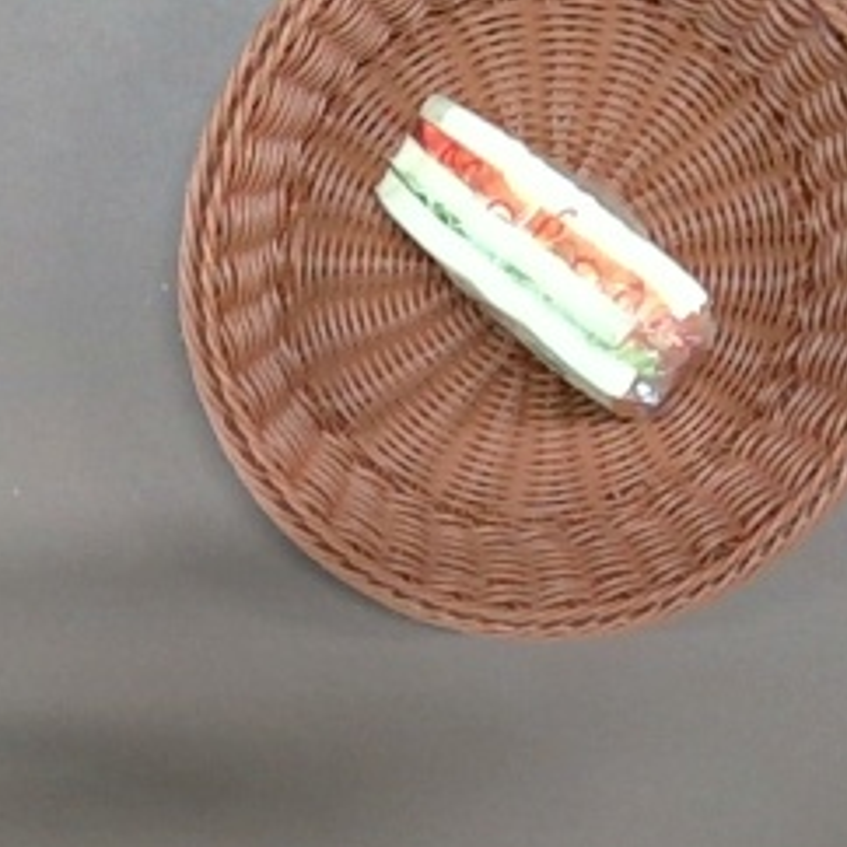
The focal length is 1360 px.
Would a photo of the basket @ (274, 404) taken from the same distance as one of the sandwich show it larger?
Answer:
yes
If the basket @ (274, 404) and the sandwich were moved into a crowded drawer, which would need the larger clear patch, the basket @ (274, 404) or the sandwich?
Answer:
the basket
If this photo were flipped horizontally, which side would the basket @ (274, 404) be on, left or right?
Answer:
right
